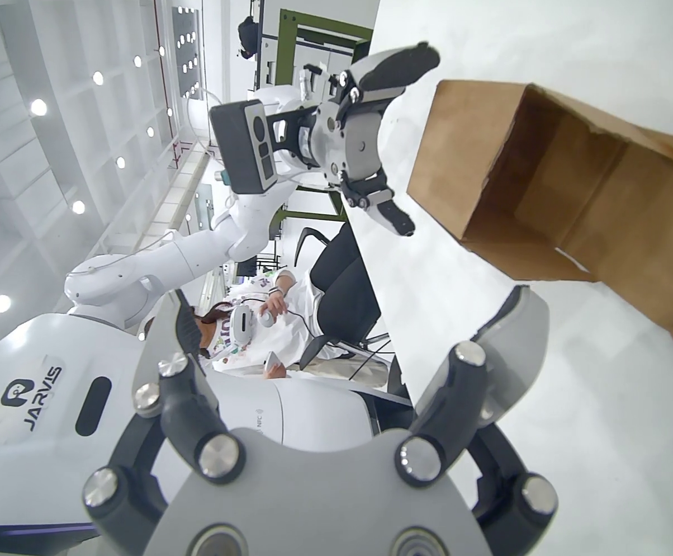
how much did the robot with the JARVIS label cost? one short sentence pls I can't tell its price from a photo.
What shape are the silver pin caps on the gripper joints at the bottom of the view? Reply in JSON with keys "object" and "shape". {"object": "silver pin caps", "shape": "round"}
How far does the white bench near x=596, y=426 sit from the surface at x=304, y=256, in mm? 1076 mm
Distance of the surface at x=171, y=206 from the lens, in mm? 5333 mm
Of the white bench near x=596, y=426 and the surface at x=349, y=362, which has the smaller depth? the white bench near x=596, y=426
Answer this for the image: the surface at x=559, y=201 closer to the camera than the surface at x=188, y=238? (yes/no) yes
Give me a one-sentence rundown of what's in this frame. A robot's wrist camera looks past its own gripper at a second gripper arm, an open cardboard box on a white table, and a seated person in a white top holding handheld controllers in a bright indoor space.
